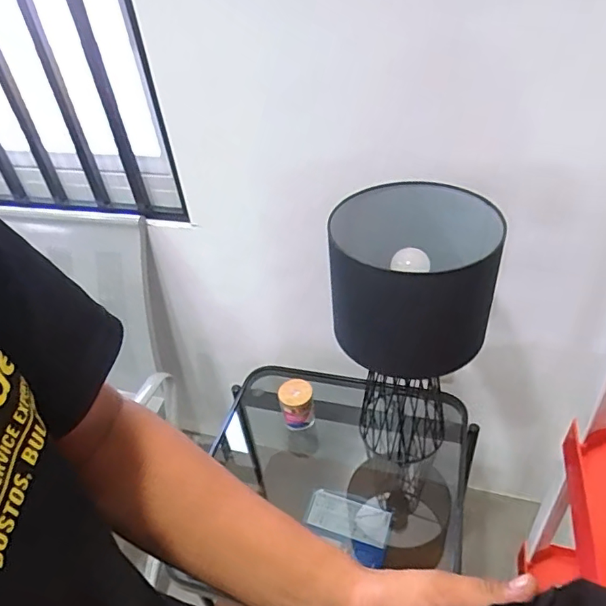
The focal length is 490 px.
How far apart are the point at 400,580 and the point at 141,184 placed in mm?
1057

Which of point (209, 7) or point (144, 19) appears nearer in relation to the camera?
point (209, 7)

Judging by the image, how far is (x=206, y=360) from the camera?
1.409 meters

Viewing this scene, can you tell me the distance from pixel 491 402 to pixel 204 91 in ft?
3.141

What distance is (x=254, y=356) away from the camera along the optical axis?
1313mm

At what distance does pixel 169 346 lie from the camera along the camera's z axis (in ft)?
4.658

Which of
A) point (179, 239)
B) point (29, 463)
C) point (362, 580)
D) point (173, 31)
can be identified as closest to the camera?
point (29, 463)

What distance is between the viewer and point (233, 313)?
1272 mm

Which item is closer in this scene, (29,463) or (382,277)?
(29,463)

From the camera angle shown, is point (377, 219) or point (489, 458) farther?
point (489, 458)

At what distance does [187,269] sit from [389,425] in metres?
0.622

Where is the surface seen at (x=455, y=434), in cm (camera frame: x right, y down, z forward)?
(31.7, 27.3, 102.5)

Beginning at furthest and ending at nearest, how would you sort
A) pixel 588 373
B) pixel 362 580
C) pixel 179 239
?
1. pixel 179 239
2. pixel 588 373
3. pixel 362 580

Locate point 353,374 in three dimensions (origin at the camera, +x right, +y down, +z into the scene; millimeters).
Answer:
(115, 165, 1138)

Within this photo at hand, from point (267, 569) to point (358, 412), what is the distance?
0.737m

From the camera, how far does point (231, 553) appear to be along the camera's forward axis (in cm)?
36.3

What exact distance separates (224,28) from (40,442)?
28.89 inches

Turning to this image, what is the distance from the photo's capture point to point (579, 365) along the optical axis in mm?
1054

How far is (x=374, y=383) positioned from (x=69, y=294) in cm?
83.2

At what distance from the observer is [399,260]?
0.751 metres

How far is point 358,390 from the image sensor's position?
110.2 cm

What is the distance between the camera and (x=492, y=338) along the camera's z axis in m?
1.128

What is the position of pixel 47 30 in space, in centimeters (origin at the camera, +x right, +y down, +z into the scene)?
(-51.1, -54.5, 98.8)
